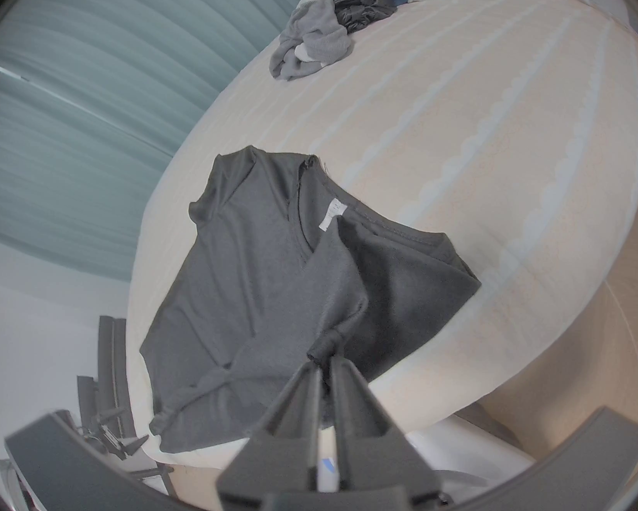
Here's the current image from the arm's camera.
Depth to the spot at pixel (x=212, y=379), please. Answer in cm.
Maybe 21.1 cm.
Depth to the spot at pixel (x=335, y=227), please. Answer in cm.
Maybe 16.0 cm.
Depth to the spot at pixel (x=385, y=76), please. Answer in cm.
Maybe 20.8 cm.
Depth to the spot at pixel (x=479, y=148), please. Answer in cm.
Maybe 12.8 cm.
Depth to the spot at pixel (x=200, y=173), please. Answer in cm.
Maybe 48.7 cm.
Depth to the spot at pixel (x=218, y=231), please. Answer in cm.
Maybe 30.0 cm.
